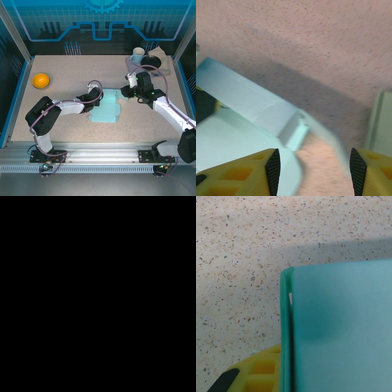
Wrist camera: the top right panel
Q: am I lined up on the box at (256, 103) to within 2.7 cm
A: No
Q: How far forward along the gripper's pointing direction does the box at (256, 103) sit relative to the gripper's fingertips in centimetres?
A: Approx. 9.4 cm
